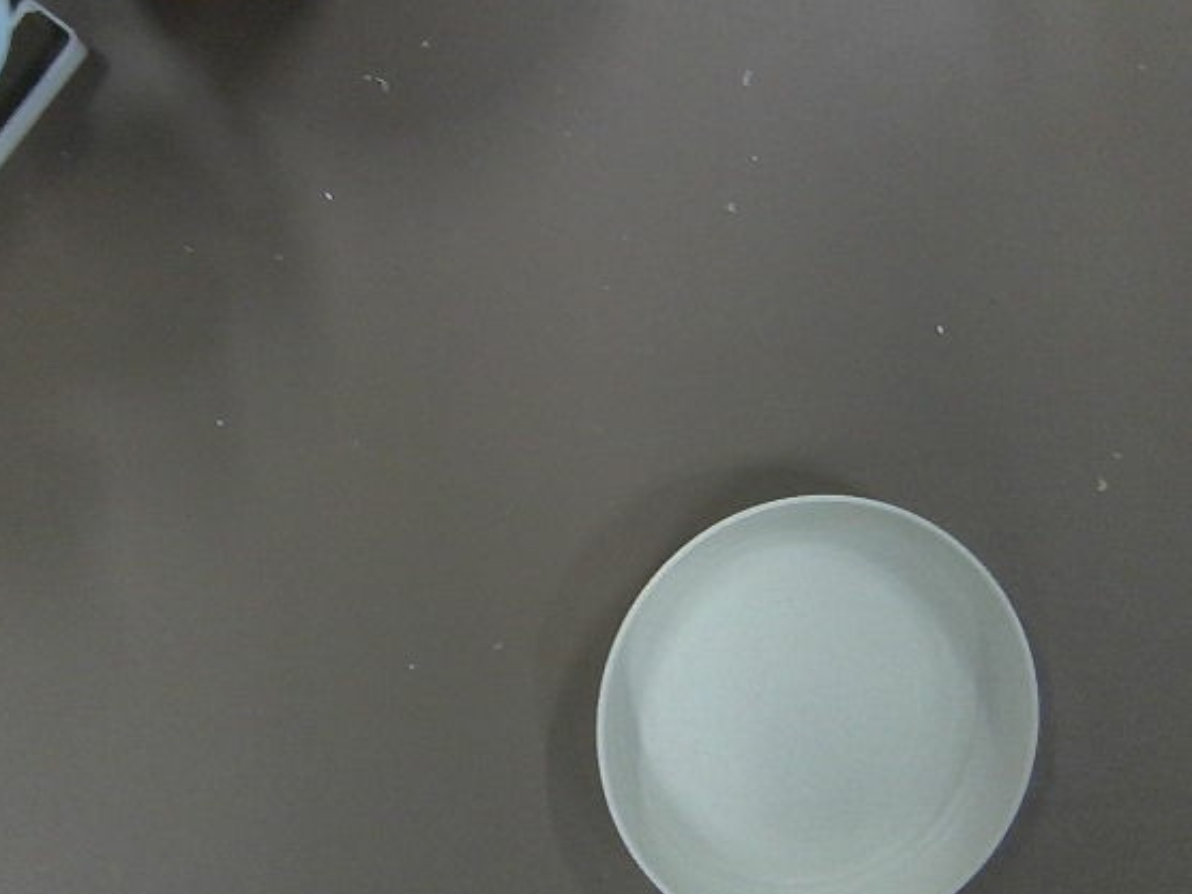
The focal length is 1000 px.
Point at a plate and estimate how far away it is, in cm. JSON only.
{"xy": [820, 717], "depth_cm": 42.9}
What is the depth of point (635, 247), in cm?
43.8
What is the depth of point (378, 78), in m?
0.438
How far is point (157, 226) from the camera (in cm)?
43.3
